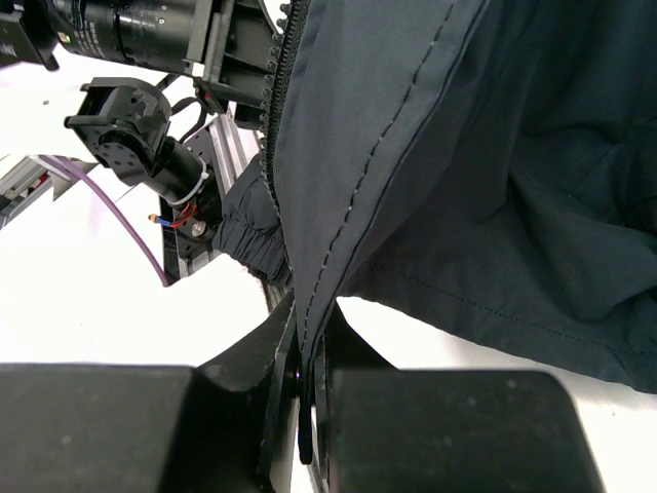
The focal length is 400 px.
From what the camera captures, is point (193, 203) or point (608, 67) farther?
point (193, 203)

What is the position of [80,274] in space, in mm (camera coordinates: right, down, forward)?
(-347, 31, 557)

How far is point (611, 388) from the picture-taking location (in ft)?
0.679

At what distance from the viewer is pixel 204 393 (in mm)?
34

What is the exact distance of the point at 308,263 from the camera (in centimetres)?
9.8

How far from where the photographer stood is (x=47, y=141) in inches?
15.61

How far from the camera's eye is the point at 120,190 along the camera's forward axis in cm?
60.4

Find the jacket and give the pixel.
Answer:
[493,154]

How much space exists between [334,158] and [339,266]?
2.4 centimetres

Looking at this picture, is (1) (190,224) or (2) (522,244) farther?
(1) (190,224)

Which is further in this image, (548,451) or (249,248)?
(249,248)

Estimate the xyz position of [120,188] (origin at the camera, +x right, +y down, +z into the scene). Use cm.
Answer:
(-31.7, -9.8, 60.8)

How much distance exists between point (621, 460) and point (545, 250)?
0.108 metres

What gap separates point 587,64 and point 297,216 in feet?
0.602

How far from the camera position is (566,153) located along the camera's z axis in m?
0.227

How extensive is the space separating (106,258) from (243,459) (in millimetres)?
570

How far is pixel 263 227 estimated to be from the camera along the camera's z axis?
0.343 m

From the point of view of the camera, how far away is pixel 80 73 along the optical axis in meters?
0.369
